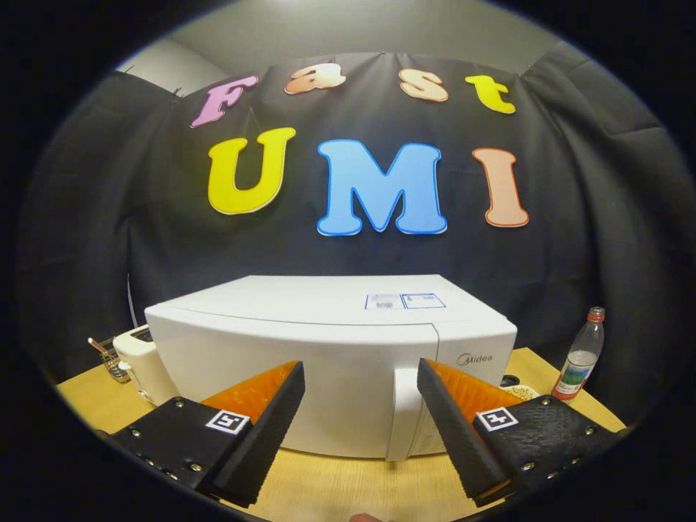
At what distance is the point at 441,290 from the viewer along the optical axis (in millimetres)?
267

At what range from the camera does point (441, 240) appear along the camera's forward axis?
0.566 metres

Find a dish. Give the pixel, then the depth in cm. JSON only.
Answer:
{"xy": [522, 391], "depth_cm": 27.2}

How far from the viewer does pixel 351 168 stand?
58.9 cm

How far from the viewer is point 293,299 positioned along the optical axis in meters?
0.253

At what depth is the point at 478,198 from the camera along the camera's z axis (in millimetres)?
548

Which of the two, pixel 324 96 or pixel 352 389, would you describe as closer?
pixel 352 389

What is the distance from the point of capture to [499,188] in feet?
1.756

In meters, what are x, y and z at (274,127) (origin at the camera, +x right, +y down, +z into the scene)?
(-0.244, -0.492, 0.626)

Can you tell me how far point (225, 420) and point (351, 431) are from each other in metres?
0.157

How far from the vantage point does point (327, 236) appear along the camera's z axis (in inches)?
23.71

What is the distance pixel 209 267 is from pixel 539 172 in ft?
3.488

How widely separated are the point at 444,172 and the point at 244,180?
0.572 metres

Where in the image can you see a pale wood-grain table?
[328, 486]

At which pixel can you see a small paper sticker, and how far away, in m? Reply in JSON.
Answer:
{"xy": [407, 299], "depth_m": 0.235}

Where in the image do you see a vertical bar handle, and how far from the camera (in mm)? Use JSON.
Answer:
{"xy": [404, 413], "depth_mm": 132}

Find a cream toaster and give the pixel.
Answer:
(135,359)

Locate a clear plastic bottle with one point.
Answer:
(581, 355)

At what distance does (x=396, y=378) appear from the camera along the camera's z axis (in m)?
0.142

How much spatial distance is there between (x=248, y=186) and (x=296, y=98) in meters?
0.412

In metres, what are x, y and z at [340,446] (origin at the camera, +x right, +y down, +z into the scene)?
(-0.013, 0.216, 0.170)

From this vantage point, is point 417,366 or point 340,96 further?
point 340,96
